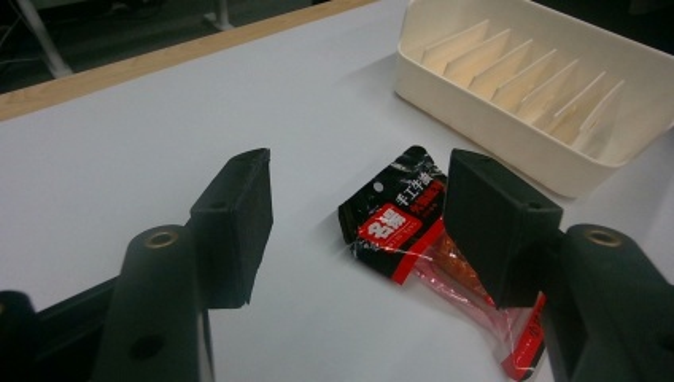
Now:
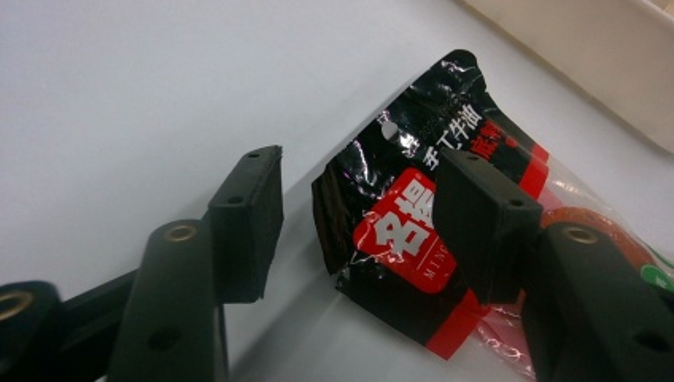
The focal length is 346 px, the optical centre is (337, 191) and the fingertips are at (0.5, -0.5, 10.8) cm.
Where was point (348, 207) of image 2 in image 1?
[355, 219]
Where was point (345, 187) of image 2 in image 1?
[355, 211]
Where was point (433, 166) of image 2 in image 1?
[400, 202]
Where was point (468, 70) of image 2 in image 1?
[421, 156]
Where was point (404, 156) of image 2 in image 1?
[384, 198]
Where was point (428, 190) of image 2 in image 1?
[397, 213]
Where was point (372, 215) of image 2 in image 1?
[367, 223]
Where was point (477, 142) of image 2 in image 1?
[427, 191]
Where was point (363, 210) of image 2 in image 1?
[363, 220]
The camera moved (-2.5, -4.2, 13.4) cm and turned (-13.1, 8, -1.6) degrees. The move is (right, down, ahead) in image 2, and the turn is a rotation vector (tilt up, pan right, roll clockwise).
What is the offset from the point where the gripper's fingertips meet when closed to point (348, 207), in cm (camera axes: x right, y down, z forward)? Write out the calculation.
In image 1: (355, 219)
Lens distortion: small
With the camera's turn undone = (355, 219) rotated by (13.1, -8, 1.6) degrees = (307, 139)
Parallax in y = 139 - 207 = -68 px
Pixels from centre = 139 - 191 = -52 px
Depth = (focal length * move down - pixels from centre * move ahead) / parallax = (346 * (-4.2) - (-52) * 13.4) / (-68) = (-1453.2 - (-696.8)) / (-68) = -756.4 / (-68) = 11.1 cm
Right of the camera = (x - centre x) * depth / focal length = (348 - 337) * 11.1 / 346 = 0.4 cm
Down from the camera = (y - centre y) * depth / focal length = (207 - 191) * 11.1 / 346 = 0.5 cm
Offset = (right, down, depth) - fingertips = (0.4, 0.5, 11.1) - (0.5, -0.5, 10.8) = (-0.1, 1.0, 0.3) cm
Between the fingers? maybe
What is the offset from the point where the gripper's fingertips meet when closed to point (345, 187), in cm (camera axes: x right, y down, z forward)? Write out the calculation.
In image 1: (355, 211)
Lens distortion: small
With the camera's turn undone = (355, 211) rotated by (13.1, -8, 1.6) degrees = (307, 131)
Parallax in y = 131 - 187 = -56 px
Pixels from centre = 131 - 191 = -60 px
Depth = (focal length * move down - pixels from centre * move ahead) / parallax = (346 * (-4.2) - (-60) * 13.4) / (-56) = (-1453.2 - (-804)) / (-56) = -649.2 / (-56) = 11.6 cm
Right of the camera = (x - centre x) * depth / focal length = (345 - 337) * 11.6 / 346 = 0.3 cm
Down from the camera = (y - centre y) * depth / focal length = (187 - 191) * 11.6 / 346 = -0.1 cm
Offset = (right, down, depth) - fingertips = (0.3, -0.1, 11.6) - (0.5, -0.5, 10.8) = (-0.2, 0.4, 0.8) cm
Between the fingers? maybe
